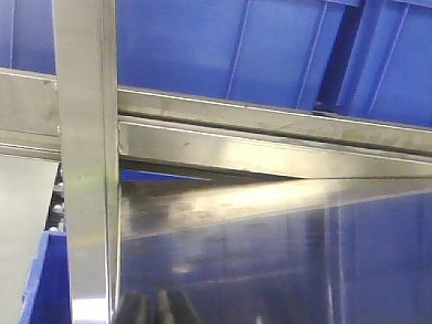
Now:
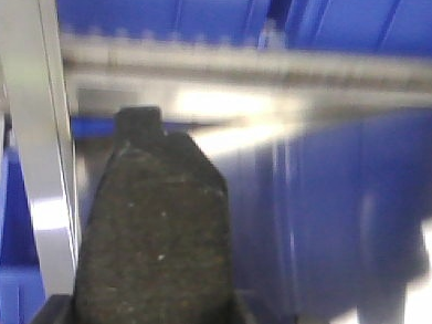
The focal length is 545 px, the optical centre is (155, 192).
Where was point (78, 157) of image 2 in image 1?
[124, 199]
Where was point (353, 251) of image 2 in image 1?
[427, 294]
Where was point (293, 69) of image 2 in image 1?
[348, 132]
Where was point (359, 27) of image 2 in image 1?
[414, 103]
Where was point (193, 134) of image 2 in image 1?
[244, 188]
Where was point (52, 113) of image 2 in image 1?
[102, 154]
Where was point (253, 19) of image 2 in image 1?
[303, 98]
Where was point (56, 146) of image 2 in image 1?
[102, 190]
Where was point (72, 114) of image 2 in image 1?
[121, 159]
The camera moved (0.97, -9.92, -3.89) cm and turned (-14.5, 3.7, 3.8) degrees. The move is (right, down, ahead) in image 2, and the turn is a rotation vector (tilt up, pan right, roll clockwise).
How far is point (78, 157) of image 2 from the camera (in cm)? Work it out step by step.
Same point in image 1: (124, 199)
Lens distortion: small
Corrected for the turn = (124, 199) rotated by (14.5, -3.7, -3.8) degrees = (83, 62)
Disparity in y = 62 - 157 = -95 px
Pixels from centre = 62 - 192 = -130 px
Depth = (focal length · move down - pixels from centre · move ahead) / disparity = (545 · (-9.92) - (-130) · (-3.89)) / (-95) = (-5406.4 - 505.7) / (-95) = -5912.1 / (-95) = 62.2 cm
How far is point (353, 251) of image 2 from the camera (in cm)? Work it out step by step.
Same point in image 1: (427, 294)
Lens distortion: small
Corrected for the turn = (427, 294) rotated by (14.5, -3.7, -3.8) degrees = (383, 138)
Disparity in y = 138 - 251 = -113 px
Pixels from centre = 138 - 192 = -54 px
Depth = (focal length · move down - pixels from centre · move ahead) / disparity = (545 · (-9.92) - (-54) · (-3.89)) / (-113) = (-5406.4 - 210.06) / (-113) = -5616.46 / (-113) = 49.7 cm
